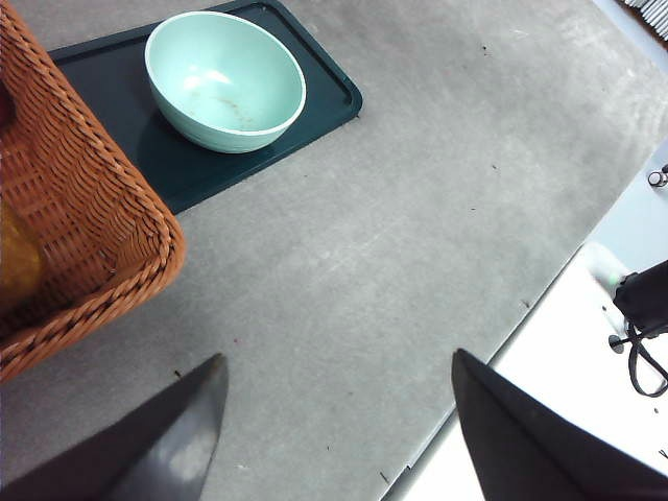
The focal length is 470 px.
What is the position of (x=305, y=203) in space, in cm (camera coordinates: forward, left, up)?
(40.9, 3.2, 4.2)

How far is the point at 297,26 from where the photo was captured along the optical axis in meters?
0.50

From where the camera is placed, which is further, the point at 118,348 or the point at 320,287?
the point at 320,287

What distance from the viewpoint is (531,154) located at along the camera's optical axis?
56.3 centimetres

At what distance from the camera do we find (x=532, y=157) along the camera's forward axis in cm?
56.3

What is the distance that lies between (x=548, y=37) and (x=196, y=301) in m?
0.66

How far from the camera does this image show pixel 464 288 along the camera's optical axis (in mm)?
435

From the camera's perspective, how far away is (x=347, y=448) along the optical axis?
1.088 feet

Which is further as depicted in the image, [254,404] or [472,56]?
[472,56]

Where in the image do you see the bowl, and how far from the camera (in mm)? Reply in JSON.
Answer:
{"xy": [224, 78], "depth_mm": 423}

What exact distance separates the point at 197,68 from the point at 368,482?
357 millimetres

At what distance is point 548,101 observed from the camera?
63.0 cm

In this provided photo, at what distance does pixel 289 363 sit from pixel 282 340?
1.7cm

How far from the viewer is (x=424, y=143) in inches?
19.69

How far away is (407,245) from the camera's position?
0.43 meters

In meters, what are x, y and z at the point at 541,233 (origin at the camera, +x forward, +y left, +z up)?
(0.508, -0.213, 0.019)

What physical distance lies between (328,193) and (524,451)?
354 mm

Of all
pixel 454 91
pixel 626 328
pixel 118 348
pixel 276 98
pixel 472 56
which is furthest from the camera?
pixel 472 56
